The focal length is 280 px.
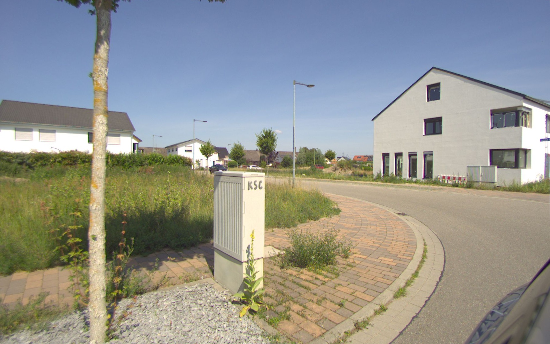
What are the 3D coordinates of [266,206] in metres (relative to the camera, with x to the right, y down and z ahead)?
(-0.13, 1.07, 8.33)

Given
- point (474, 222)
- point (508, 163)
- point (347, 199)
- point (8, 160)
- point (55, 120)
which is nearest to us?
point (474, 222)

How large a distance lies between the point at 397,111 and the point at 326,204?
67.7 ft

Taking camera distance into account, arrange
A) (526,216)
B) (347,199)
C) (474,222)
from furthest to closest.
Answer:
1. (347,199)
2. (526,216)
3. (474,222)

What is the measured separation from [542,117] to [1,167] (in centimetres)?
4120

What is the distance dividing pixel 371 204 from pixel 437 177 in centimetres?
1110

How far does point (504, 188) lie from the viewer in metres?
16.9

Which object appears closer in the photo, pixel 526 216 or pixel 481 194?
pixel 526 216

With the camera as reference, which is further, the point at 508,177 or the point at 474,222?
the point at 508,177

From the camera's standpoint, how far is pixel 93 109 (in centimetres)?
4230

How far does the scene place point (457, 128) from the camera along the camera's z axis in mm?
22656

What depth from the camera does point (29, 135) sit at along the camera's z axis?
33.4 metres

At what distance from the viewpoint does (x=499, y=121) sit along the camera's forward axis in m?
23.7

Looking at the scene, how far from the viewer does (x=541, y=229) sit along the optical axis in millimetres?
7176

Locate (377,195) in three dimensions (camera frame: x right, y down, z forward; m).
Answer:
(5.54, 1.37, 14.86)

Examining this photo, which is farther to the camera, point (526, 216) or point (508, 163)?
point (508, 163)

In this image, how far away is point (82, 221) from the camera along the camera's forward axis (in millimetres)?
5396

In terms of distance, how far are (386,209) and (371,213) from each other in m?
1.42

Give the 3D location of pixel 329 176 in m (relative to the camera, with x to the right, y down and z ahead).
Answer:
(5.87, 0.75, 28.80)

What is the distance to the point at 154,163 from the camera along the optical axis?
29.7 meters

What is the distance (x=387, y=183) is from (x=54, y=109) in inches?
1667

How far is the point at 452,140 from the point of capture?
22.9 metres

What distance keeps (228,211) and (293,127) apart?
999 centimetres
